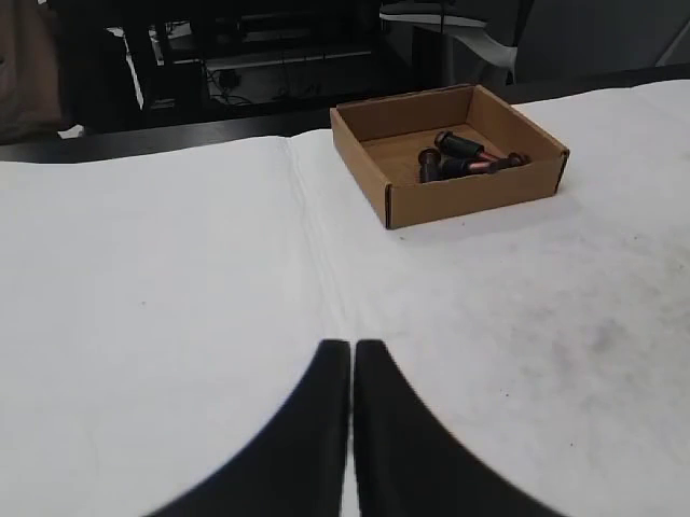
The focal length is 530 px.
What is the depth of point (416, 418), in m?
0.083
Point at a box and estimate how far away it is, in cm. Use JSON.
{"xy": [474, 192], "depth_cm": 40.8}
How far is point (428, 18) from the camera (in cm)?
121.8
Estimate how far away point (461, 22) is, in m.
1.237
